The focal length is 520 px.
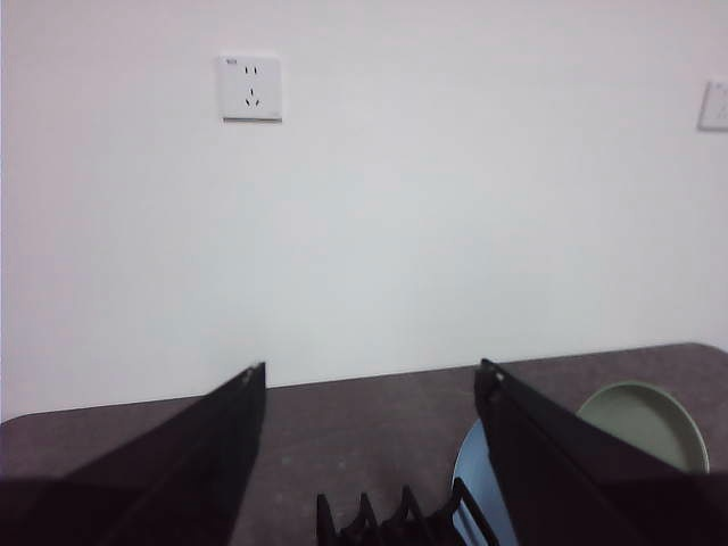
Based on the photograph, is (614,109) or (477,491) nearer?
(477,491)

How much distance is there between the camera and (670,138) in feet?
3.14

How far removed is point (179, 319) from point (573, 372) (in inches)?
28.83

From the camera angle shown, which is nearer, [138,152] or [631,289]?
[138,152]

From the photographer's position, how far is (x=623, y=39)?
2.860ft

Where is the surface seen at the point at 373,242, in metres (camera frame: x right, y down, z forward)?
(0.001, -0.054, 0.890)

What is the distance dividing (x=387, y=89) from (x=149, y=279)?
47.8 centimetres

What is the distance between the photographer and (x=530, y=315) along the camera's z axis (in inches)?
40.26

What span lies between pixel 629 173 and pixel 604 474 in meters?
1.01

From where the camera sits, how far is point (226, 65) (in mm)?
742

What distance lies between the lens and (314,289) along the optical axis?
892mm

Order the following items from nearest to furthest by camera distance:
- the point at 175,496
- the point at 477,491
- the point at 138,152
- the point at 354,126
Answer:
the point at 175,496 → the point at 477,491 → the point at 138,152 → the point at 354,126

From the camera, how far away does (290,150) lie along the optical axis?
803mm

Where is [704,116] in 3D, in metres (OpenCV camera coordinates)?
(0.613, -0.291, 0.958)

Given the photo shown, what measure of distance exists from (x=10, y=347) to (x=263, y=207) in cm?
44.3

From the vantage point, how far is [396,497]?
69.3 centimetres

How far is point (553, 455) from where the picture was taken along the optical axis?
0.09 m

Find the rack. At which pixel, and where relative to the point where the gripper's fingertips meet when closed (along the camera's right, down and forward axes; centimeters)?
(398, 524), offset (3.1, 27.2, 48.5)
